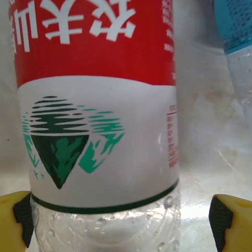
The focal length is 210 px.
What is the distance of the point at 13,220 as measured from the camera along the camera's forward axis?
2.91 inches

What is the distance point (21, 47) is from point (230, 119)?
0.379ft

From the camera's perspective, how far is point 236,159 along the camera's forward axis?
5.04 inches

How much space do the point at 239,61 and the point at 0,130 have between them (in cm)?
14.5

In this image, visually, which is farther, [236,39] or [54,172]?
[236,39]

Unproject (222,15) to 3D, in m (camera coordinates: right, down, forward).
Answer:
(0.044, -0.051, 0.095)

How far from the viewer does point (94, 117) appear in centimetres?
6.2

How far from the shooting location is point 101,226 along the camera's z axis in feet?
0.222

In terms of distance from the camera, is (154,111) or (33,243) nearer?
(154,111)

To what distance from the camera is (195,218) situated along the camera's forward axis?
13.1cm

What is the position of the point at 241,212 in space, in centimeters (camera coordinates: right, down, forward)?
(4.1, 3.1, 7.3)

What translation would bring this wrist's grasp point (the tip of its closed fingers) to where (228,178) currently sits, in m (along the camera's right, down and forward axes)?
(0.065, -0.002, 0.036)

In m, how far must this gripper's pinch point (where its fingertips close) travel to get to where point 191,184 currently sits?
0.055

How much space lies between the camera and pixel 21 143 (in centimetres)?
12.1

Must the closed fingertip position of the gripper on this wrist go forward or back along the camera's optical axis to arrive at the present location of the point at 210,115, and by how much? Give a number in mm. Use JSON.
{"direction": "forward", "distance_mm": 31}

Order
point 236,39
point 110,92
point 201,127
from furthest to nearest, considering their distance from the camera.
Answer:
1. point 201,127
2. point 236,39
3. point 110,92

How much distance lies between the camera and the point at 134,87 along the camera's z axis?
6.3cm

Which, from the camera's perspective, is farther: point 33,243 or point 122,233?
point 33,243

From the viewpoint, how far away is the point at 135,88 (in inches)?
2.50

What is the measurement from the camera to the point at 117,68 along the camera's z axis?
6.1 cm

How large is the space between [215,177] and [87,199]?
94 millimetres

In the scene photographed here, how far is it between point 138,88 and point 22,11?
0.141ft

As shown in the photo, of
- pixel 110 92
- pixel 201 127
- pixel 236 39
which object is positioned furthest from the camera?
pixel 201 127

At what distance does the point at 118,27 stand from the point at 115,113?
0.99 inches

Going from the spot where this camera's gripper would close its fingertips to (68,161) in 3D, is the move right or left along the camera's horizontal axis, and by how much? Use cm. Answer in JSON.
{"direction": "left", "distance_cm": 1.7}

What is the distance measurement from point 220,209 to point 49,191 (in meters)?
0.068

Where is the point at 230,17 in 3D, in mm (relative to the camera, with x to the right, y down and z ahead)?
(45, -47, 90)
